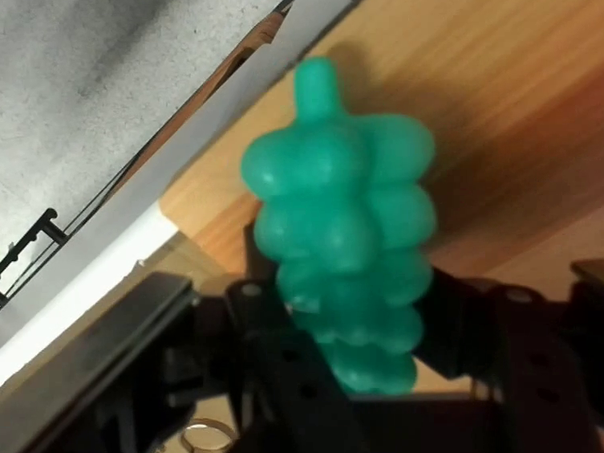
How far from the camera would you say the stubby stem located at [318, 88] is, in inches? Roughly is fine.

5 in

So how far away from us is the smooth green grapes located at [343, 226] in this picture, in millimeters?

125 mm

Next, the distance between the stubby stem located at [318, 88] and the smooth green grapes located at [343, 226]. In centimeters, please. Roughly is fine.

3 cm

